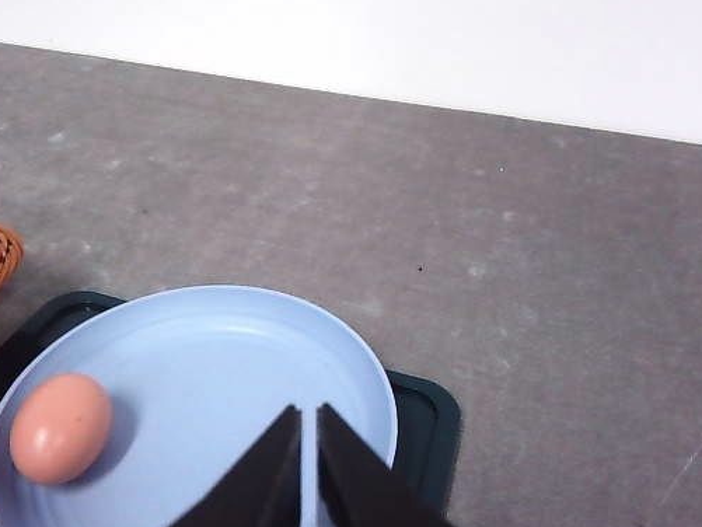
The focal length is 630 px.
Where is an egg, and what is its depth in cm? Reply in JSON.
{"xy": [60, 428], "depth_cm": 29.0}
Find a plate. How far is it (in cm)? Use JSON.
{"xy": [254, 359], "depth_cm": 37.3}
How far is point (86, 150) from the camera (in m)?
0.59
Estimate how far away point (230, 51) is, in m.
0.72
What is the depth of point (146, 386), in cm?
35.8
